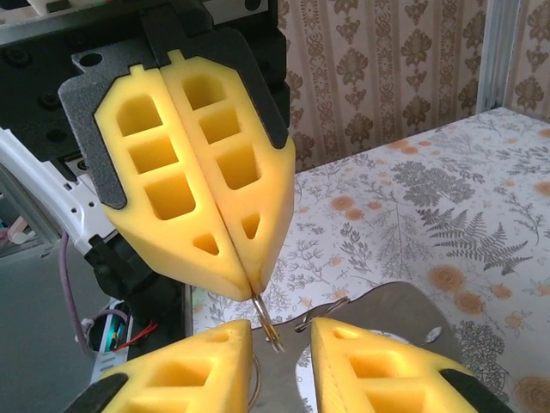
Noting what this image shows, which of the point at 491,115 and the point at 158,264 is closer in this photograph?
the point at 158,264

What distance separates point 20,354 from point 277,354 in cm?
37.4

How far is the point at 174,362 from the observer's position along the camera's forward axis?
0.069 metres

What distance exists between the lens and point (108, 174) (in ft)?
0.268

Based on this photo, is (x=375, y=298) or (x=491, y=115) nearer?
(x=375, y=298)

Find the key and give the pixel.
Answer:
(265, 321)

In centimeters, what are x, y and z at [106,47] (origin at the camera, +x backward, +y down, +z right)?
(-9.5, -4.5, -4.9)

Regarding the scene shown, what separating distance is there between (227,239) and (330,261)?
410 millimetres

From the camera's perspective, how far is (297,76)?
2.190 ft

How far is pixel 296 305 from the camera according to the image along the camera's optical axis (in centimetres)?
42.8

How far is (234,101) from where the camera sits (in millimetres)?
90

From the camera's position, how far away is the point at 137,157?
0.086 metres

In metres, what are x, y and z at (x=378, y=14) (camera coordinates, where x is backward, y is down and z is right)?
(-0.640, -0.369, 0.195)

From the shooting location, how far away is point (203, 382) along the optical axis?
2.83 inches

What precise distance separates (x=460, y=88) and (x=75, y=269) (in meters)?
0.891

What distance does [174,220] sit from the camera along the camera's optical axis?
0.264 ft

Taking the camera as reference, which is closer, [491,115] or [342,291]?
[342,291]

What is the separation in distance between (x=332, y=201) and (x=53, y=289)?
1.648ft
